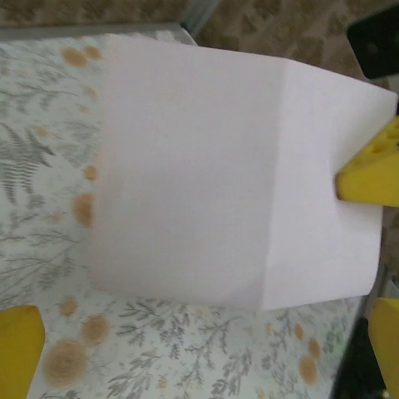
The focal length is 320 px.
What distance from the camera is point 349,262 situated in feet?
0.597

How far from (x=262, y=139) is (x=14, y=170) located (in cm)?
33.2

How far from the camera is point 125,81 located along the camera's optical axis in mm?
147

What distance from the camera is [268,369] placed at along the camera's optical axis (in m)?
0.450

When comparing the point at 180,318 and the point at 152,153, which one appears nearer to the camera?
the point at 152,153

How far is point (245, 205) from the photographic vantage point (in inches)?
6.03

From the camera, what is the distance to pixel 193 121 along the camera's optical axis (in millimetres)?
148

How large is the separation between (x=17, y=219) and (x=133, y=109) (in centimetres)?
27.4

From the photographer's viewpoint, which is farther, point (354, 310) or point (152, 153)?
point (354, 310)

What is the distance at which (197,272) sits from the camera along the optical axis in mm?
152

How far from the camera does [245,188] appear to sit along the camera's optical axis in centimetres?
15.3

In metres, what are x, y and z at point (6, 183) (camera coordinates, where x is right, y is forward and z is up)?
(-0.219, 0.362, 0.018)

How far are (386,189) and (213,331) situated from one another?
32.7cm

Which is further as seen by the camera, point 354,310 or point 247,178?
point 354,310

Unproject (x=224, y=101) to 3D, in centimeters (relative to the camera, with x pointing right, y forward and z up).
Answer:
(1.2, 15.0, 4.5)

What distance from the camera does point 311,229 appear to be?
167mm

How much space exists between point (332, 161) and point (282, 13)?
0.645m
